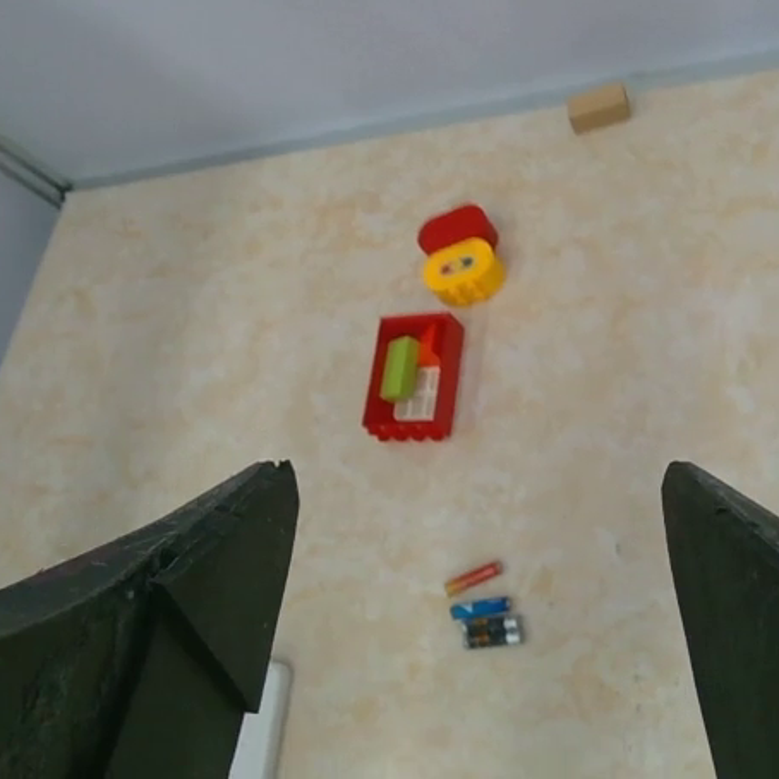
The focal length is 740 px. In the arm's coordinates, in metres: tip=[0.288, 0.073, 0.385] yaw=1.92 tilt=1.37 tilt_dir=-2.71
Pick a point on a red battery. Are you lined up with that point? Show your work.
Red battery: at (479, 573)
Where the gripper would land, going straight down: (705, 665)
Error right in the picture ≈ -0.148 m
Error up in the picture ≈ 0.068 m
Picture right, in the arm's axes = (cos(yaw), sin(yaw)) = (cos(1.92), sin(1.92)) = (-0.342, 0.940)
Picture up, in the arm's axes = (-sin(yaw), cos(yaw)) = (-0.940, -0.342)
Move = error right × picture right + error up × picture up = -0.148 × (-0.342, 0.940) + 0.068 × (-0.940, -0.342) = (-0.013, -0.162) m
Goal = tip + move = (0.288, 0.073) + (-0.013, -0.162) = (0.275, -0.089) m
Distance to move = √((-0.013)² + (-0.162)²) = 0.163 m
Lined up (within 0.02 m)? 0.163 ≥ 0.02, so no
